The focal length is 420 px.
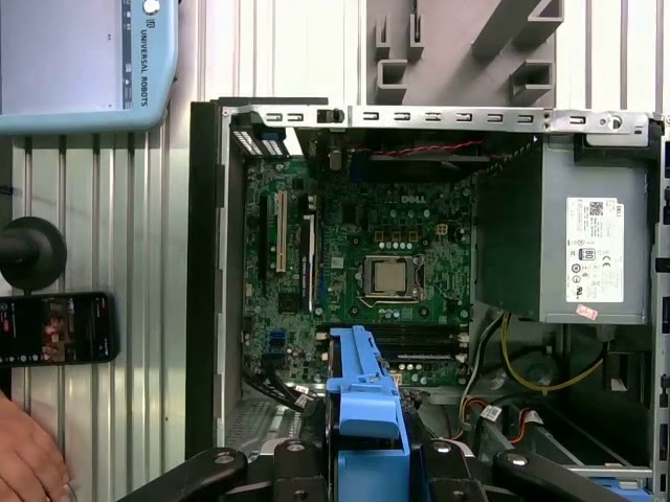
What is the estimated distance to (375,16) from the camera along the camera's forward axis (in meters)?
0.454

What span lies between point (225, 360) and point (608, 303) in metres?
0.285

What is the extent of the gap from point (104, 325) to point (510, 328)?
0.447 meters

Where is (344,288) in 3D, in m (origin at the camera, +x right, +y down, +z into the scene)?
(0.011, 0.035, 0.446)

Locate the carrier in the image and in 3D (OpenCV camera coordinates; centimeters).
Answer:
(363, 402), at (0.9, 4.6, 13.1)

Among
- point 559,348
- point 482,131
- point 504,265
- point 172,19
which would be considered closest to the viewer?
point 482,131

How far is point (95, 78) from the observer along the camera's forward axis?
0.434 m

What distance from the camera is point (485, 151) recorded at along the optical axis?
0.323 meters

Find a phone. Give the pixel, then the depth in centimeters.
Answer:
[58,327], 45.5 centimeters

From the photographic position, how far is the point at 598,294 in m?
0.303

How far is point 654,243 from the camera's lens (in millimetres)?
296

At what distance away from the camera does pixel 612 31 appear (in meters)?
0.460

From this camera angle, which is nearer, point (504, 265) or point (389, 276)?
point (504, 265)

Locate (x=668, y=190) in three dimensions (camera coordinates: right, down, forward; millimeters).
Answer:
(238, -46, 292)

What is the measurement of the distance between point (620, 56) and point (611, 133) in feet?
0.818

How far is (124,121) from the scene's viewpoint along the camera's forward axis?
0.428m

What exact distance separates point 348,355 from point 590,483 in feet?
0.370

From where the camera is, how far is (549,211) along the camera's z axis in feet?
0.999

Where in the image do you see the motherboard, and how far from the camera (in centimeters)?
(387,272), 44.1 centimeters

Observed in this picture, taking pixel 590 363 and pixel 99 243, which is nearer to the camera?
pixel 590 363
